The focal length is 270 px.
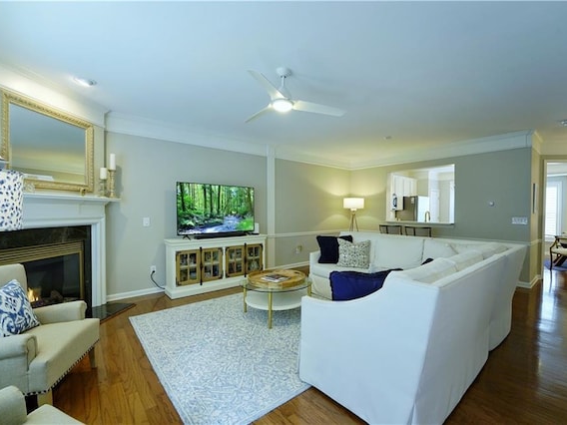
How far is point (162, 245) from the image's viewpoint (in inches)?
168

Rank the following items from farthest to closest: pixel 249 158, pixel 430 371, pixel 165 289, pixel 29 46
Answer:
pixel 249 158 > pixel 165 289 > pixel 29 46 > pixel 430 371

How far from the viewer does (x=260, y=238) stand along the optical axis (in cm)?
487

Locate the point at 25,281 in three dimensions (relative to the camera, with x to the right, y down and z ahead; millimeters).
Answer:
(-2032, 547, 2216)

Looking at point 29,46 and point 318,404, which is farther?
point 29,46

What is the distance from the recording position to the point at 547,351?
2.45 meters

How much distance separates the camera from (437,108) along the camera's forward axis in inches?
133

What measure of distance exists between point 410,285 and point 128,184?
395 centimetres

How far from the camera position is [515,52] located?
2146 millimetres

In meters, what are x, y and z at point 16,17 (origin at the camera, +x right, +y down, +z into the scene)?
(-1.82, -1.34, 1.92)

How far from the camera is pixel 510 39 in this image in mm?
1984

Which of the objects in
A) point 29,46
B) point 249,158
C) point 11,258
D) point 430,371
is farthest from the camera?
point 249,158

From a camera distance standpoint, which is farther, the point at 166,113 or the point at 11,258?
the point at 166,113

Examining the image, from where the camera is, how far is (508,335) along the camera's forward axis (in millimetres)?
2771

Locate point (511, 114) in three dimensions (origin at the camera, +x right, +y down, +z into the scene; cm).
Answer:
(303, -131, 353)

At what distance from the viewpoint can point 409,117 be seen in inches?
147

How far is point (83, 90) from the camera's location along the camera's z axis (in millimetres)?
3049

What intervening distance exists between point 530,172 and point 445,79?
2.99m

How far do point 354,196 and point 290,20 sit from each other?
5.50 m

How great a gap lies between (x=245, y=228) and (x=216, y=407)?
10.7 ft

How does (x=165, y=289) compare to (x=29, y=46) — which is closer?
(x=29, y=46)

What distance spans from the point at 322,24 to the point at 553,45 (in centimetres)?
181

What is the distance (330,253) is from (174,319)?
7.50ft
